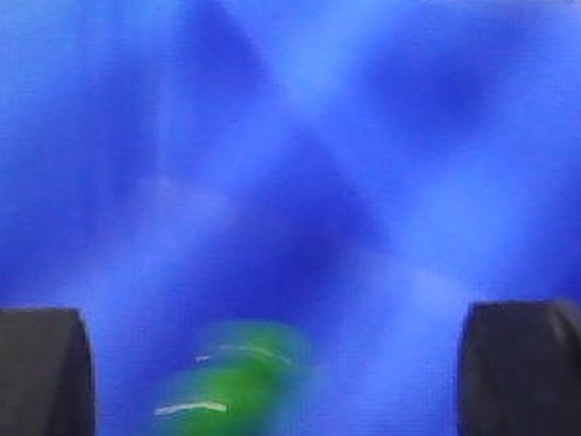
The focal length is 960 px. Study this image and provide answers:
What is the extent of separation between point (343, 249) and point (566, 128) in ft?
0.480

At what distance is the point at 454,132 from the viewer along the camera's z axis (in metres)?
0.429

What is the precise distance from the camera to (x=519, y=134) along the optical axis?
1.363 ft

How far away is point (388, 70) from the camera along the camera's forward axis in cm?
43.6

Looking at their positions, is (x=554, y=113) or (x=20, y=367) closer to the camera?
(x=20, y=367)

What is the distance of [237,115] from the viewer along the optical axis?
1.581 ft

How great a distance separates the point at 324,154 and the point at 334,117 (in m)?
0.023

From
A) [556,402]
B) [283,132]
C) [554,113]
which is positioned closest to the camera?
[556,402]

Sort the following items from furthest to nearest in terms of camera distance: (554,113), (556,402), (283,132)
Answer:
(283,132) → (554,113) → (556,402)

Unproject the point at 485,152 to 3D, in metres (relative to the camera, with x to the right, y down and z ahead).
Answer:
(0.087, -0.029, 0.427)

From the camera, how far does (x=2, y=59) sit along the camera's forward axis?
405mm

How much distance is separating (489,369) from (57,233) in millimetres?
384

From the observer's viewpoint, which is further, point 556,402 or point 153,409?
point 153,409

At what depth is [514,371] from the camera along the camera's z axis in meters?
0.103

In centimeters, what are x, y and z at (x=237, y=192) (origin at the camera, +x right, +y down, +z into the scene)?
(-2.9, -1.4, 52.5)

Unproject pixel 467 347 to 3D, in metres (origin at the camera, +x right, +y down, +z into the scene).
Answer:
(0.020, 0.014, 0.110)

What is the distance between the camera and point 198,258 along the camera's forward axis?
1.699ft

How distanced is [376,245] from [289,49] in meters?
0.115

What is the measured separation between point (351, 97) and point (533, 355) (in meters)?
0.356

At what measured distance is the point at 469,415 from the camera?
109mm

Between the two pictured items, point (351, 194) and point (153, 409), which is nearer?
point (153, 409)

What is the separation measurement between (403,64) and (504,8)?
0.051m

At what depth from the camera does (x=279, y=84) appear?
0.479 m
